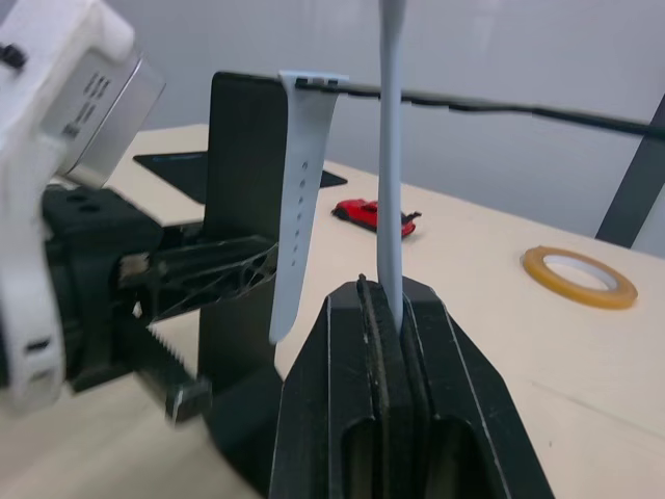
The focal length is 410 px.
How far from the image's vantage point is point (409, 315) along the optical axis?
72mm

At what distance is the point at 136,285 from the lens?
13.2 centimetres

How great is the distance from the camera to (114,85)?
0.365 feet

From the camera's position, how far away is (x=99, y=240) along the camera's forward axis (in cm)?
12.3

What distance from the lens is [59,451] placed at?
0.607 ft

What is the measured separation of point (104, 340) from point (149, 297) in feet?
0.060

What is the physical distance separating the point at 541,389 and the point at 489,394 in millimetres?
261

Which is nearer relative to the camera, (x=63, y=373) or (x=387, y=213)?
(x=387, y=213)

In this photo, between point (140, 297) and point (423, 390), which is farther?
point (140, 297)

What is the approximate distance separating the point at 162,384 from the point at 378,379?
0.081 m

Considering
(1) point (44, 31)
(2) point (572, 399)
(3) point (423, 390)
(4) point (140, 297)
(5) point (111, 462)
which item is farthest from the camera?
(2) point (572, 399)

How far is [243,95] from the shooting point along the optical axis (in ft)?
0.476

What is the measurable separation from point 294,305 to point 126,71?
0.122m

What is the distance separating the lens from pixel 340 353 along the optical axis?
6.5 cm

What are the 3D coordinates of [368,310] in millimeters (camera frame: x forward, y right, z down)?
(72, 6, 11)

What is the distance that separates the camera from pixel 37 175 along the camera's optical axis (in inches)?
3.91

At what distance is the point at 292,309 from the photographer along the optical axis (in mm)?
199

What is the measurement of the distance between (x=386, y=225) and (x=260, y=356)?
15.2 centimetres

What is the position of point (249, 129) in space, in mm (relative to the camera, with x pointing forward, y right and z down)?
(149, -30, -43)

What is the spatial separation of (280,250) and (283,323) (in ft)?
0.159

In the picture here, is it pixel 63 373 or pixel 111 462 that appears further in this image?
pixel 111 462

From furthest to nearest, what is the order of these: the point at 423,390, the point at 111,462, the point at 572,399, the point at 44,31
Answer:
the point at 572,399
the point at 111,462
the point at 44,31
the point at 423,390

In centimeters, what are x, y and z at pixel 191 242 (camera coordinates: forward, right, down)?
(15.9, -5.4, -0.2)
